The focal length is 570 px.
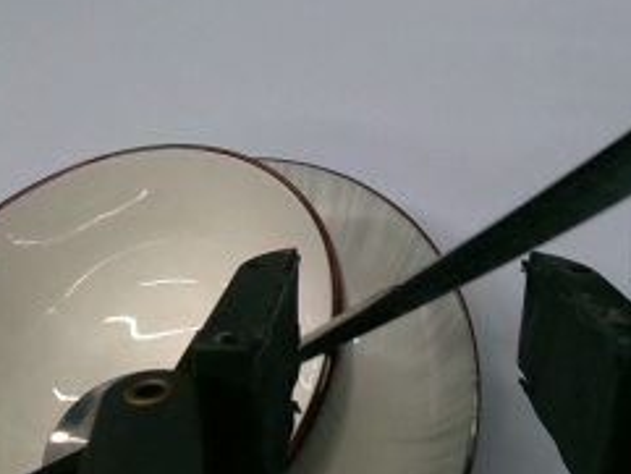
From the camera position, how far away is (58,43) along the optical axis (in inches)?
14.87

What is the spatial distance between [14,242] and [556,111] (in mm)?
208

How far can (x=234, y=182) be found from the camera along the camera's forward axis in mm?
154

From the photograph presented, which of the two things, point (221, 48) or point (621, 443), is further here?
point (221, 48)

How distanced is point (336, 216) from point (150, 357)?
0.247 feet

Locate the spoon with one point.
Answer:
(532, 234)

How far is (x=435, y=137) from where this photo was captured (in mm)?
244

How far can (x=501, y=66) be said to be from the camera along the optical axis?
0.264 metres

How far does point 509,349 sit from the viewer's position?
18.0cm

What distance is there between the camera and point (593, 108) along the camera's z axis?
0.770 feet

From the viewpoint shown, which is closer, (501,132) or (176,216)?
(176,216)

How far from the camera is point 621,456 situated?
0.069 metres

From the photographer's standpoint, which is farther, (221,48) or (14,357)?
(221,48)

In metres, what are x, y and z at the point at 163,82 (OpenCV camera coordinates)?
(-0.082, -0.084, 0.320)

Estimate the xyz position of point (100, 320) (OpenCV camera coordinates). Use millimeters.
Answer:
(-64, 25, 174)

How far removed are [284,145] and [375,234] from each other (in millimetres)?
93

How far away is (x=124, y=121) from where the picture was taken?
306 millimetres

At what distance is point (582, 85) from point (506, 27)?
0.190 ft
